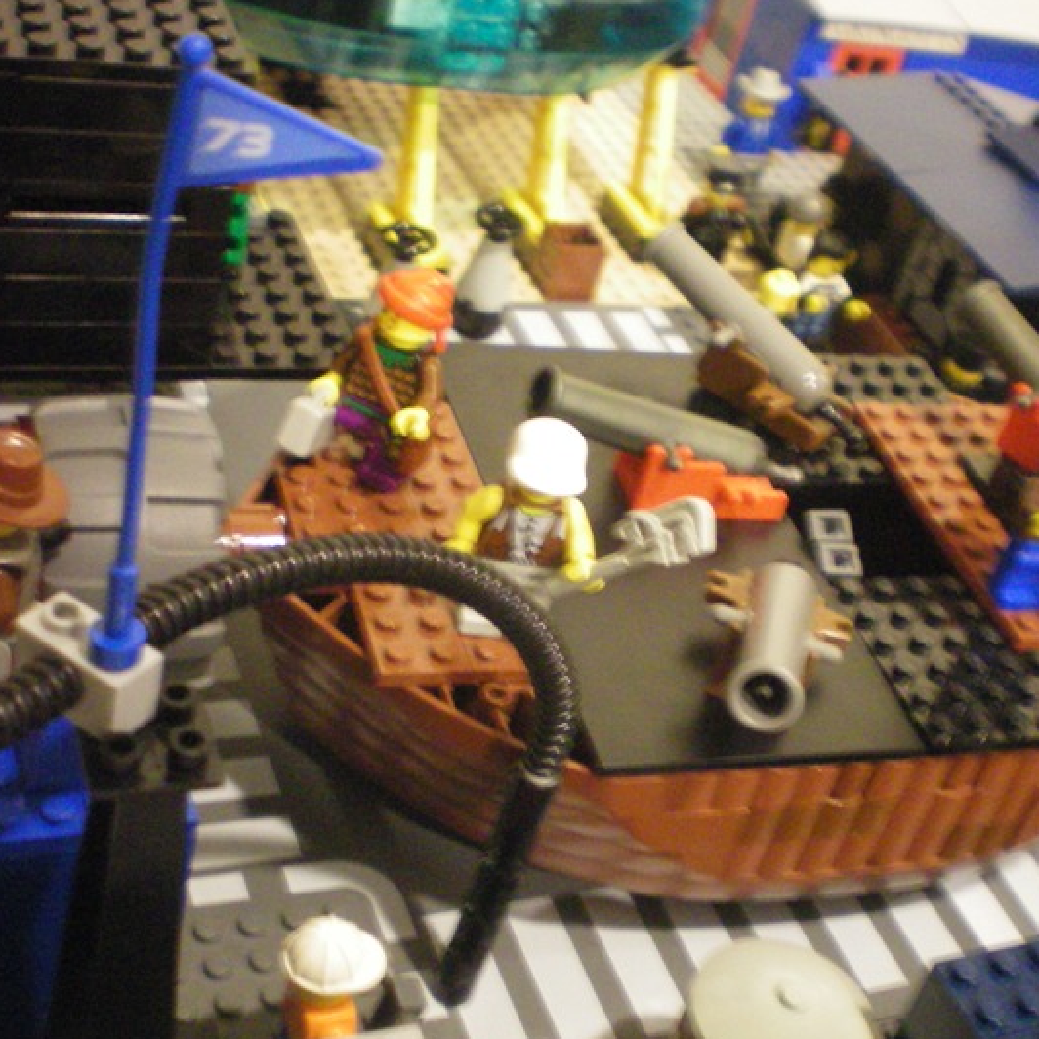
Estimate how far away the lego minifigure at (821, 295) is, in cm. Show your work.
Endpoints: (848, 241), (797, 336)
Real size ≈ 3.2 cm
Size in pixels = √((848 - 797)² + (336 - 241)²) = 108 px
Focal length ≈ 1710 px
Distance from the camera = focal length · real size / size in pixels = 1710 · 3.2 / 108 = 50.7 cm
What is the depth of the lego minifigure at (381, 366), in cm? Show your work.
Endpoints: (402, 267), (361, 487)
Real size ≈ 4.1 cm
Size in pixels = √((402 - 361)² + (487 - 267)²) = 224 px
Distance from the camera = focal length · real size / size in pixels = 1710 · 4.1 / 224 = 31.3 cm
